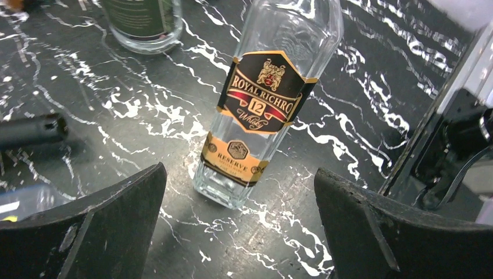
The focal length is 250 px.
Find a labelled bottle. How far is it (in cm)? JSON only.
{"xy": [292, 34], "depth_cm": 16.4}
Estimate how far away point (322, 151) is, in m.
0.347
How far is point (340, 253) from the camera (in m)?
0.110
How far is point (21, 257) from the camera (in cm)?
5.5
